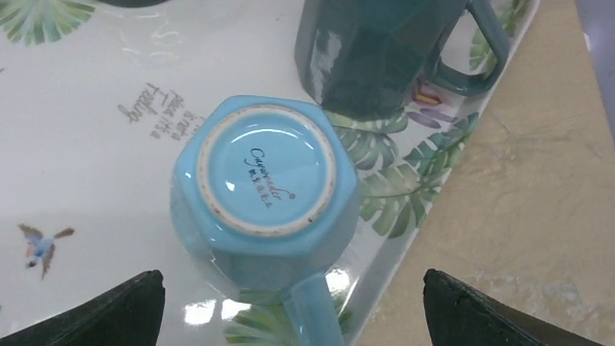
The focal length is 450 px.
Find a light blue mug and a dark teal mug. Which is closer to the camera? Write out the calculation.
Light blue mug: pixel (264, 205), depth ≈ 14.9 cm
Dark teal mug: pixel (380, 18), depth ≈ 19.9 cm
Comparison: 14.9 < 19.9
Closer: light blue mug
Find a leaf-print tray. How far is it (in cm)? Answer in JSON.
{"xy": [25, 124], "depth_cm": 26.5}
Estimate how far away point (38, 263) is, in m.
0.247
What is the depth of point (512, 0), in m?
0.309
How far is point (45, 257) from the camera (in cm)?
24.8
